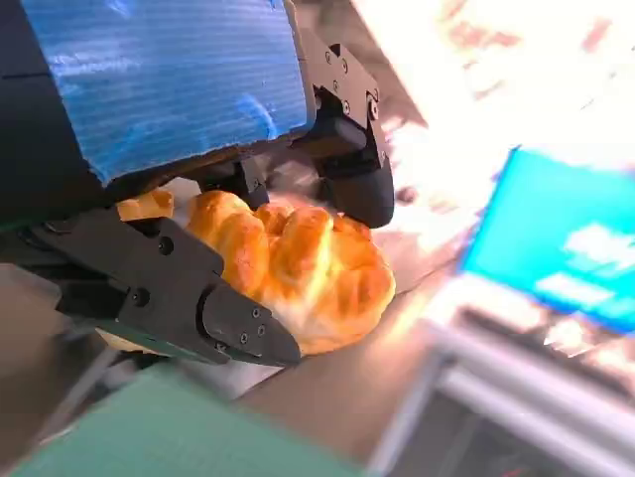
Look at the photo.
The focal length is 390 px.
### From the camera's point of view, is the point at (227, 443) more than 71 cm away?
No.

### From the camera's point of view, is the point at (158, 395) more than 90 cm away?
No.

### From the camera's point of view, is the point at (197, 400) more than 97 cm away?
No.

### From the camera's point of view, is the point at (153, 457) more than 73 cm away?
No.

### From the camera's point of view, is the point at (289, 458) more than 20 cm away?
Yes.

### From the camera's point of view, is the point at (161, 417) more than 26 cm away?
Yes.

### What is the true 3D distance from the point at (289, 458) to the point at (161, 417)?
The straight-line distance between the point at (289, 458) and the point at (161, 417) is 12.9 cm.

